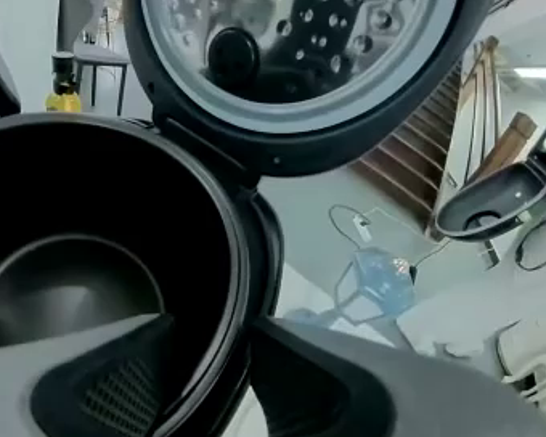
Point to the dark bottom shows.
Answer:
(48, 273)

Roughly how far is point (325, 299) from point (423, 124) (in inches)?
117.46

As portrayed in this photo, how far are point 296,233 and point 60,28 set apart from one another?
4.992 feet

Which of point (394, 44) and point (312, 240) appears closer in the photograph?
point (394, 44)

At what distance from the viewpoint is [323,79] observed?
0.14 m

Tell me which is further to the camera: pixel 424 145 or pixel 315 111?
pixel 424 145

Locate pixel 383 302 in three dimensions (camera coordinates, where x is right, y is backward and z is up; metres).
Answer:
(0.107, -0.230, -0.080)

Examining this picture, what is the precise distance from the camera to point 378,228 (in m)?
1.78

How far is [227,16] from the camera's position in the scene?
13.9 centimetres

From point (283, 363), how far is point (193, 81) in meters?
0.20

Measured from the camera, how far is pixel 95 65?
0.83 meters

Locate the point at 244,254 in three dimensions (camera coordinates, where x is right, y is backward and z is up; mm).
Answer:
(-16, -140, -21)

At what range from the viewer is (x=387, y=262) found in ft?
0.80

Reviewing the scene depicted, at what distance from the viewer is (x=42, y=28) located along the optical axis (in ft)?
1.67

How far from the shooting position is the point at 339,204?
1776 mm

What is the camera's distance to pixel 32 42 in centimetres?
51.5

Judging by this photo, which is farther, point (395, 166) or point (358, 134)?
point (395, 166)

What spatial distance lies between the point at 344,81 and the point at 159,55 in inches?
6.14
